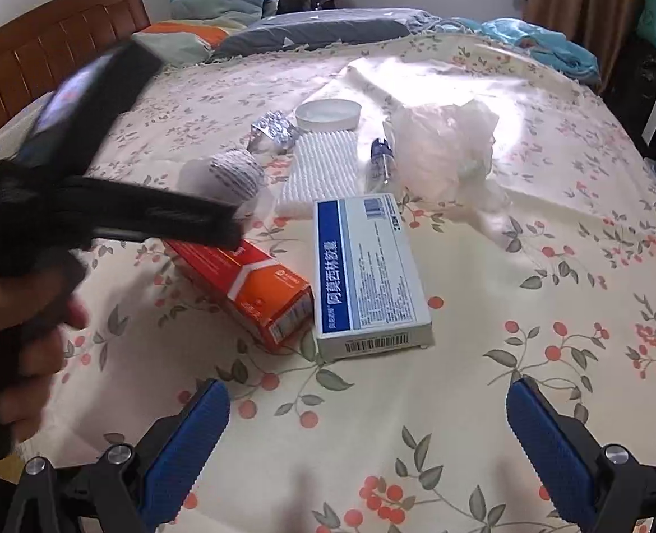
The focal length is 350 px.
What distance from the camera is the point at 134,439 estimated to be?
172 mm

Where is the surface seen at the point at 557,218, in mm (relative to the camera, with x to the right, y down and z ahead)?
(213, -49, 270)

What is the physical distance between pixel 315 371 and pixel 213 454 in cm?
7.9

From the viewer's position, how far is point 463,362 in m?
0.189

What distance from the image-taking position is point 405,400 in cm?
17.8

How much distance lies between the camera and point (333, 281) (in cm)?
21.5

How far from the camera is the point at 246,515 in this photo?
0.463 feet

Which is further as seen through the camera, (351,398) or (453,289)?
(453,289)

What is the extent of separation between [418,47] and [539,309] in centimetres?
69.7

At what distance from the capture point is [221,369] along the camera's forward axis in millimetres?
203

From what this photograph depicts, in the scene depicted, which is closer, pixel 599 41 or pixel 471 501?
pixel 471 501

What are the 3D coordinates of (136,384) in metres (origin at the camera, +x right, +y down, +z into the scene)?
(-0.132, 0.077, 0.199)

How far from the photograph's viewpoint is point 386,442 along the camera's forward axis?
163 mm

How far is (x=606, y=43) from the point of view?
108.3 centimetres

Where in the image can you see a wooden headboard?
(15, 65)

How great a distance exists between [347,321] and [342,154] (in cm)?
20.5

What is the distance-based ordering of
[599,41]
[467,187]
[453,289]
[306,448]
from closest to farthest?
1. [306,448]
2. [453,289]
3. [467,187]
4. [599,41]

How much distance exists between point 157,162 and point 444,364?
1.444 ft
